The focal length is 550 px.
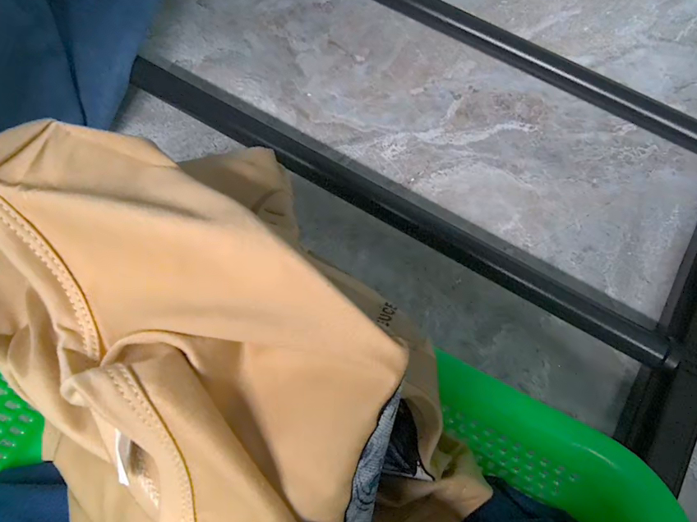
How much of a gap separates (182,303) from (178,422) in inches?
1.58

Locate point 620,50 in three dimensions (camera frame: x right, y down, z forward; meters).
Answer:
(0.225, -0.159, 0.453)

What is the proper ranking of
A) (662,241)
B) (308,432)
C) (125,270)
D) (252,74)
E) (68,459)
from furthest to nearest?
(252,74) → (662,241) → (68,459) → (125,270) → (308,432)

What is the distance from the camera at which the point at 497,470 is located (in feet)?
0.875

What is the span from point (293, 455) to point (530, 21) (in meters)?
0.416

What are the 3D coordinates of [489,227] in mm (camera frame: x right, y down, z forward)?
(102, -21, 391)

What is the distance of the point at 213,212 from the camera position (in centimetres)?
20.0

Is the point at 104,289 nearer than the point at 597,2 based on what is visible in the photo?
Yes

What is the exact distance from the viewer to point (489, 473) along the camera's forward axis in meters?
0.271

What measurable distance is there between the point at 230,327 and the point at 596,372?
0.836ft

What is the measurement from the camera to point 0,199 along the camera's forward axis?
0.689ft

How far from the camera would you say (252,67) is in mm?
462

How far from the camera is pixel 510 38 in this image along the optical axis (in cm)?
44.4

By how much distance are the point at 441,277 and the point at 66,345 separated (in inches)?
9.32

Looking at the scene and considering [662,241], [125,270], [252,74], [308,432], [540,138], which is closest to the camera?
[308,432]

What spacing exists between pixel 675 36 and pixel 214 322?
45.7cm

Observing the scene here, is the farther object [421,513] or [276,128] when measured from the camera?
[276,128]

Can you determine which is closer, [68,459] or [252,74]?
[68,459]

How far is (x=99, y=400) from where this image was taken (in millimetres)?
170

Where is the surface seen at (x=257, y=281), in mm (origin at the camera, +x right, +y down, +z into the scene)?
(-29, 7, 185)

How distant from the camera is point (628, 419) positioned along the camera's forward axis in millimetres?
317

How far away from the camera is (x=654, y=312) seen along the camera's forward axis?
356 millimetres

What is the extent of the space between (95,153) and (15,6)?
0.175 metres
